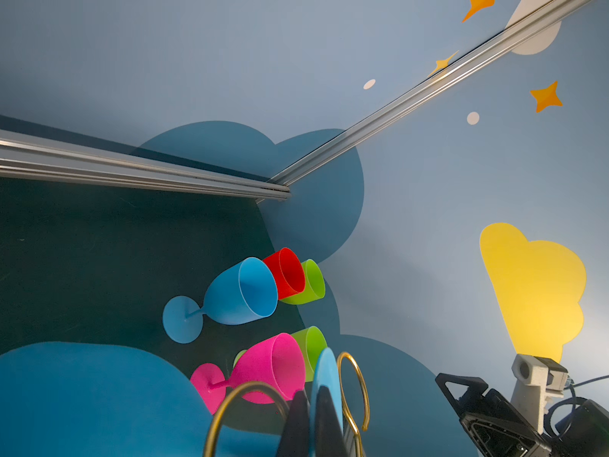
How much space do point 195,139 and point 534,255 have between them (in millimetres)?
748

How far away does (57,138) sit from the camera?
0.322 meters

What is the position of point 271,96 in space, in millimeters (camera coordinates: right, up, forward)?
(-51, 189, 423)

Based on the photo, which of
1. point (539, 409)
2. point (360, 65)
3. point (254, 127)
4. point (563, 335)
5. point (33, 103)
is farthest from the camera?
point (563, 335)

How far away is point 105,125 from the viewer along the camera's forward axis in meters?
0.335

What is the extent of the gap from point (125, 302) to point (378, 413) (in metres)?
0.750

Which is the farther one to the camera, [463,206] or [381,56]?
[463,206]

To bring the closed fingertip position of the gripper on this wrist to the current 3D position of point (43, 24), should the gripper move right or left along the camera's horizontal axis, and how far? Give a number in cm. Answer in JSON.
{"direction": "left", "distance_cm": 20.1}

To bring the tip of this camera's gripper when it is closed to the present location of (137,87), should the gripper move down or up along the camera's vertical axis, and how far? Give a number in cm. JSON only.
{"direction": "up", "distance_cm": 20.4}

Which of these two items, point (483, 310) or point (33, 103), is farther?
point (483, 310)

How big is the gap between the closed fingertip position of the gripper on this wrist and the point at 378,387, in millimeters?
784

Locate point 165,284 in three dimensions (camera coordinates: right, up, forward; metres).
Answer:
(-0.222, -0.086, 0.408)

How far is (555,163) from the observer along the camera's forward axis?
55.6 cm

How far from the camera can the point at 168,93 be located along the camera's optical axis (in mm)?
331

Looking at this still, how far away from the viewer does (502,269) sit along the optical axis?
600 mm

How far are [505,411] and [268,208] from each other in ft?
2.279

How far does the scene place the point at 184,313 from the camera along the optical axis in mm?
416

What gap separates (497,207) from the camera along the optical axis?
598mm

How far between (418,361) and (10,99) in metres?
0.866

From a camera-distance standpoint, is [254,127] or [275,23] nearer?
[275,23]

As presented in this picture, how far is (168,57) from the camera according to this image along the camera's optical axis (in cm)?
28.8

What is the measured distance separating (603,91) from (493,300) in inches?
17.42

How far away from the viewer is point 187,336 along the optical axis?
0.404 m

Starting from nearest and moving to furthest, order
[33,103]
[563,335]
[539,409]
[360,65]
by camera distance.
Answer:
[33,103]
[539,409]
[360,65]
[563,335]

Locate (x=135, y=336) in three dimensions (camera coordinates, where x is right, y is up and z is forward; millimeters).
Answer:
(-229, -138, 340)

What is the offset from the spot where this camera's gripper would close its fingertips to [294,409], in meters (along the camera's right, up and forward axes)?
(-0.004, 0.006, -0.011)

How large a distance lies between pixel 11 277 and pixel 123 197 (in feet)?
0.551
